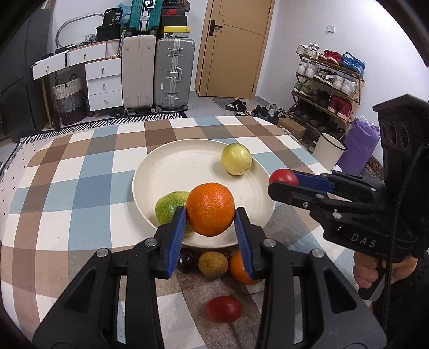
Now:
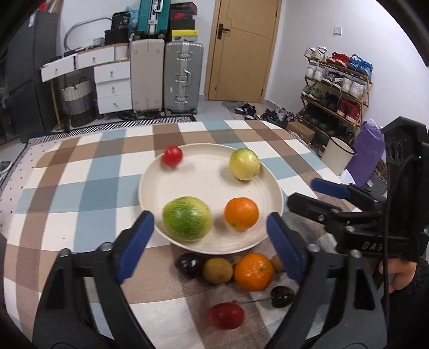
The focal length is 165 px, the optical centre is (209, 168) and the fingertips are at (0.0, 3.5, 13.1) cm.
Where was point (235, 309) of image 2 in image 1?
[232, 302]
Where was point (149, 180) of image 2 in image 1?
[142, 176]
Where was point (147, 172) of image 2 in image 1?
[139, 168]
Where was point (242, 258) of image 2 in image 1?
[237, 251]
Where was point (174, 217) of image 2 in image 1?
[167, 212]
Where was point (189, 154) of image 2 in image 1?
[182, 150]
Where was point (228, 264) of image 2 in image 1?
[223, 258]
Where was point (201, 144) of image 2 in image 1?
[193, 139]
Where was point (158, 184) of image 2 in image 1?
[151, 179]
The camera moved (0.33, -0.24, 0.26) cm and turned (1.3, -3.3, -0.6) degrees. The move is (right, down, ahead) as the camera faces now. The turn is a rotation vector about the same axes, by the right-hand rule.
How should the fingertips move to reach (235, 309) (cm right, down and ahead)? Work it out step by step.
Same point in image 1: (232, 302)
Lens distortion: too large to triangulate
Depth by eye: about 11.9 cm
Right of the camera: about 2.6 cm
Down from the camera: about 14.2 cm
From the fingertips = (right, down, depth) - fingertips = (2.6, 14.2, 11.9) - (0.0, 3.5, 13.1) = (2.6, 10.7, -1.2) cm
Between the fingers? no
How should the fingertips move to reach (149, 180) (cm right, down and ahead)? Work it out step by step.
Same point in image 1: (142, 176)
Lens distortion: small
With the camera's turn undone = (142, 176) rotated by (-1.3, 3.3, 0.6) degrees = (153, 179)
Shift in x = 153 - 149 = 4 px, too small to triangulate
Depth by eye: about 25.6 cm
Right of the camera: about -9.8 cm
Down from the camera: about 2.0 cm
From the fingertips = (right, down, depth) - fingertips = (-9.8, 2.0, 25.6) - (0.0, 3.5, 13.1) = (-9.8, -1.5, 12.5) cm
Between the fingers? no
